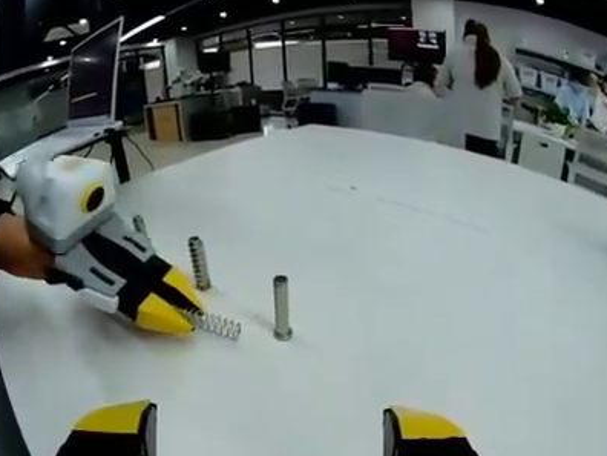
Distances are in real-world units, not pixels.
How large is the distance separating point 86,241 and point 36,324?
14.0 centimetres

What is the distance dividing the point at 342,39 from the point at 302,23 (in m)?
0.789

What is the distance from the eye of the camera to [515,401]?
0.190m

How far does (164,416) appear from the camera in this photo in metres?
0.186

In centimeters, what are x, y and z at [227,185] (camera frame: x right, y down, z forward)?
(-14.6, -8.6, 61.9)

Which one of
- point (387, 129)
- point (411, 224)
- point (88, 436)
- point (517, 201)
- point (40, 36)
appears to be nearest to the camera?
point (88, 436)

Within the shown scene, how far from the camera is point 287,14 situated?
17.014 ft

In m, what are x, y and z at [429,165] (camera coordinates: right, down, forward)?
(0.320, -0.163, 0.768)

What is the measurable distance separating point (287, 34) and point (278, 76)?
34.24 inches

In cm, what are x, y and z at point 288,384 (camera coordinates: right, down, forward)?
(-0.9, 11.4, 21.9)

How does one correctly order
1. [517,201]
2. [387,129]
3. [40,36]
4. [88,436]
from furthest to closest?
[40,36], [387,129], [517,201], [88,436]

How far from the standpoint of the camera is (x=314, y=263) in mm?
368

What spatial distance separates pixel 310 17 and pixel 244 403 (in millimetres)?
6437

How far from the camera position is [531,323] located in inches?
10.57

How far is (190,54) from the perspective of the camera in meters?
5.505

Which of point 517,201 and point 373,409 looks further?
point 517,201

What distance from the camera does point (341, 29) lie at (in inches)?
204.08

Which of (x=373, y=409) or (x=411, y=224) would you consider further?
(x=411, y=224)

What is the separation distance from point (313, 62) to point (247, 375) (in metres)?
6.178

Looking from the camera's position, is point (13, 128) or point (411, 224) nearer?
point (411, 224)

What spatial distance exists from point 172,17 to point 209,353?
6.736 meters

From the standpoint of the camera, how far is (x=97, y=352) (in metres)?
0.233

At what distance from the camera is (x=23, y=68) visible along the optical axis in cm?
356.4
